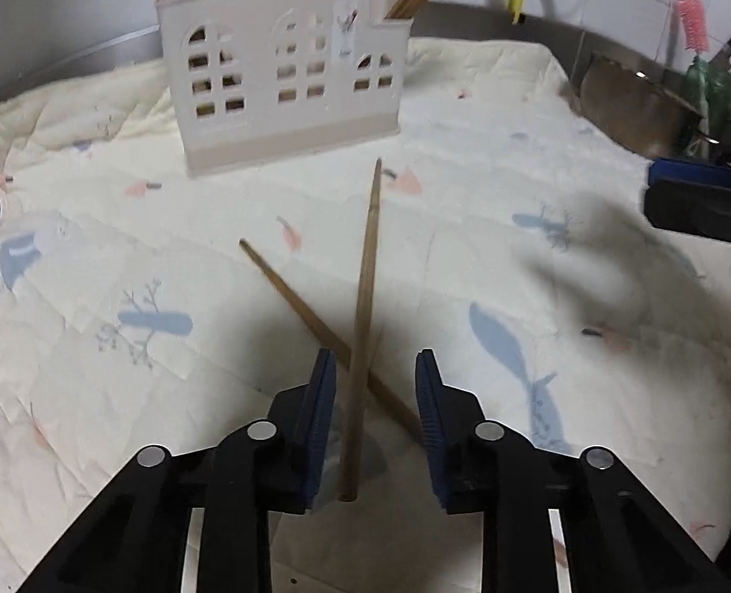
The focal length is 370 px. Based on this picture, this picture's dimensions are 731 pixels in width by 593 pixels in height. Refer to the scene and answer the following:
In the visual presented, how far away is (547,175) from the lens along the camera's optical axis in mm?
282

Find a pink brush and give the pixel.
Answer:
(691,23)

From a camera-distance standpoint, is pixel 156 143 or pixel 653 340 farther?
pixel 156 143

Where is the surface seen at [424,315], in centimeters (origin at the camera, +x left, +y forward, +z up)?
(-3.0, 18.6, -1.0)

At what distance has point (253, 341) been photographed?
6.76 inches

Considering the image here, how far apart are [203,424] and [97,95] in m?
0.290

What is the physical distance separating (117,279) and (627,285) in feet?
1.067

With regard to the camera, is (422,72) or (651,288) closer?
(651,288)

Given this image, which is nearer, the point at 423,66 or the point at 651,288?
the point at 651,288

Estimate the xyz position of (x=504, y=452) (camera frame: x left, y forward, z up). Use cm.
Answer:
(-3.0, 7.1, -3.4)

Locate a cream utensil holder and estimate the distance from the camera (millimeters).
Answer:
(285, 77), 226 millimeters

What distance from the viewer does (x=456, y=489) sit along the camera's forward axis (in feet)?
0.225

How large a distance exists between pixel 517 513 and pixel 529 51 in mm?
570

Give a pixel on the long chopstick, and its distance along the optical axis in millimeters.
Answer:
[364, 288], 196 millimeters

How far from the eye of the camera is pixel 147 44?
0.754 ft

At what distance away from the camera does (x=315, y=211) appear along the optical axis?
0.769 feet

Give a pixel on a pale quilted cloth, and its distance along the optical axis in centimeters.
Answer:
[493, 131], 33.0 centimeters

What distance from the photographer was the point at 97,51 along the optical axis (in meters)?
0.208

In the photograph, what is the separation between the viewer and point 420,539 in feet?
0.389

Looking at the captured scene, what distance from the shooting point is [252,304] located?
186 mm

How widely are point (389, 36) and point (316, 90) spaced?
2.85 inches
